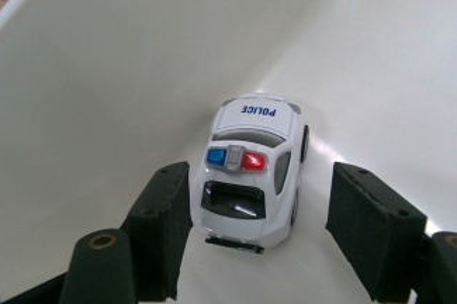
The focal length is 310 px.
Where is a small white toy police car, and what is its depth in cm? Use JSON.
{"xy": [246, 180], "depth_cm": 11.6}
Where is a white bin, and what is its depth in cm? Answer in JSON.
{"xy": [86, 87], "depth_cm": 9.2}
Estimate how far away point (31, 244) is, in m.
0.11
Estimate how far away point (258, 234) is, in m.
0.12
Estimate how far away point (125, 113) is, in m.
0.11
